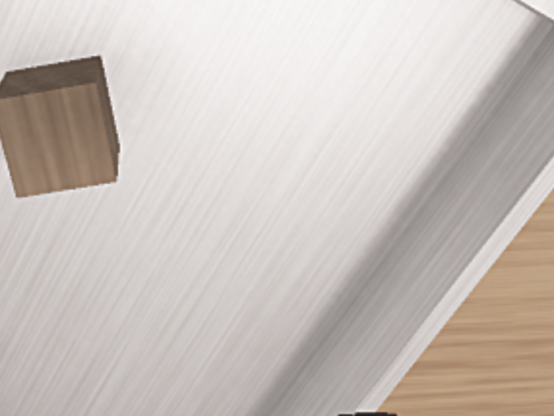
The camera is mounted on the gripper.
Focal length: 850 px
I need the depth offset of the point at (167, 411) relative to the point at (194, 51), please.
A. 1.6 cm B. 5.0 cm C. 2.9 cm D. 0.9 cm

B.

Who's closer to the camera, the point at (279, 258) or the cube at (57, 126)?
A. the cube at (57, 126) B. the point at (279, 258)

A.

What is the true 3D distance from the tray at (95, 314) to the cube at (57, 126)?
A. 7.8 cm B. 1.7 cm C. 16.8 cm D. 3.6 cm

A.

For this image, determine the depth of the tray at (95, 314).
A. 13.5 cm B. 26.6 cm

B.

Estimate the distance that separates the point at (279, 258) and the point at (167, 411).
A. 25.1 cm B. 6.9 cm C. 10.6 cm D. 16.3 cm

B.

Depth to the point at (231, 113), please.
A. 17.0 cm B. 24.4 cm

B.

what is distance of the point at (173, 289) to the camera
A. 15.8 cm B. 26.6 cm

B.

